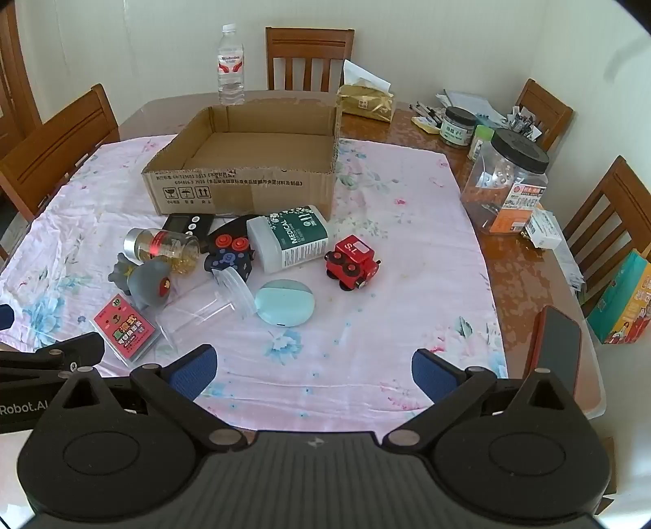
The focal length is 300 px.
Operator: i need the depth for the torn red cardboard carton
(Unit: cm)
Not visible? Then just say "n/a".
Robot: n/a
Operator: Checking: how far is the open cardboard box @ (244, 191) from my camera right now (cm)? Not visible? Then just say "n/a".
Robot: about 35.2 cm
Operator: What is the depth value of the point at (353, 240) (cm)?
Robot: about 34.0 cm
Operator: Tell me how far into the scene the point at (290, 253) sits, measured from the camera. (Unit: cm)
Robot: about 31.7 cm
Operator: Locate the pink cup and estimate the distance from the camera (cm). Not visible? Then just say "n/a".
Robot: n/a
Operator: depth from camera for the red toy train
(Unit: cm)
Not visible? Then just say "n/a".
Robot: about 31.8 cm
Operator: Where in the image can you see the pale blue round case? Not visible? Then just say "n/a".
Robot: (285, 307)
